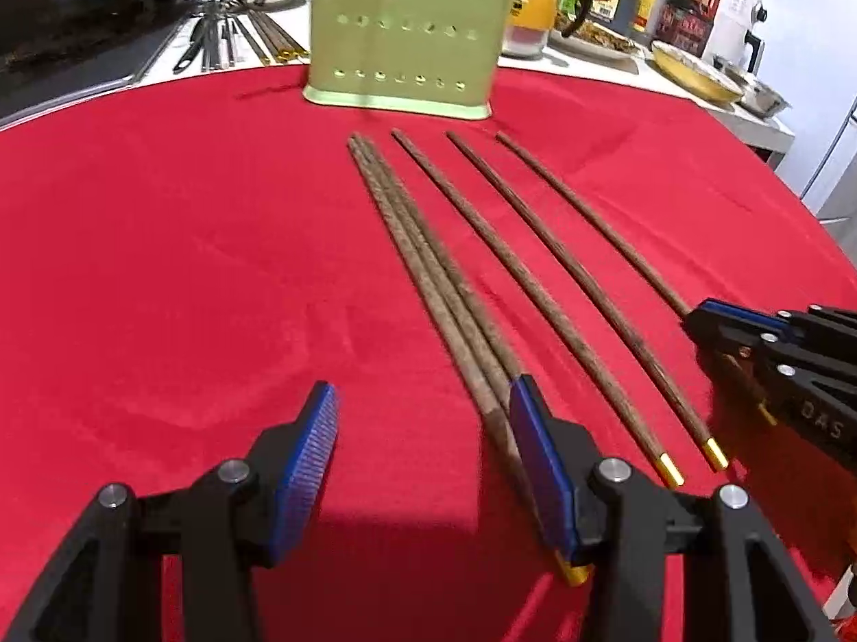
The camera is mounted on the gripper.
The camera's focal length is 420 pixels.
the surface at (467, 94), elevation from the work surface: 1.7 centimetres
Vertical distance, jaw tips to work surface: 1.5 centimetres
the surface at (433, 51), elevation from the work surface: 4.7 centimetres
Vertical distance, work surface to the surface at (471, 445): 0.0 centimetres
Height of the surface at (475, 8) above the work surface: 8.3 centimetres
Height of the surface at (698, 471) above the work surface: 0.0 centimetres
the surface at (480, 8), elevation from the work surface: 8.3 centimetres
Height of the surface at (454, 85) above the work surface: 2.3 centimetres
